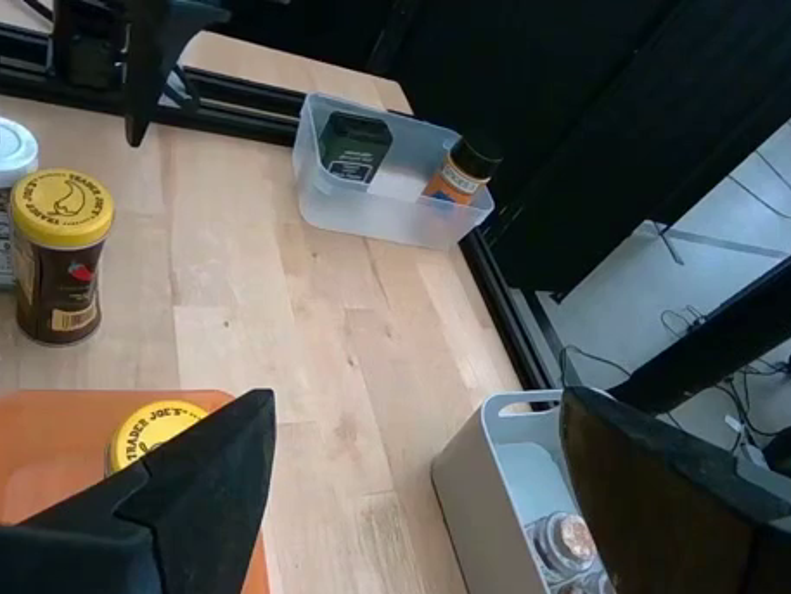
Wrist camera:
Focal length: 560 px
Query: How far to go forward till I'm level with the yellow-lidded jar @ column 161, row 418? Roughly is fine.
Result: 11 centimeters
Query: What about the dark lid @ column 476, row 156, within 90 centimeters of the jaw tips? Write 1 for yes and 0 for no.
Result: 1
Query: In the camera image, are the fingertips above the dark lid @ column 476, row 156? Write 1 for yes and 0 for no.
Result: 0
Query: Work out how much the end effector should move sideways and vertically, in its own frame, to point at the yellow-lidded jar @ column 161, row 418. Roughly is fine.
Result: left 10 centimeters, then down 7 centimeters
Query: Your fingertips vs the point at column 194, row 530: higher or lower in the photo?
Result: higher
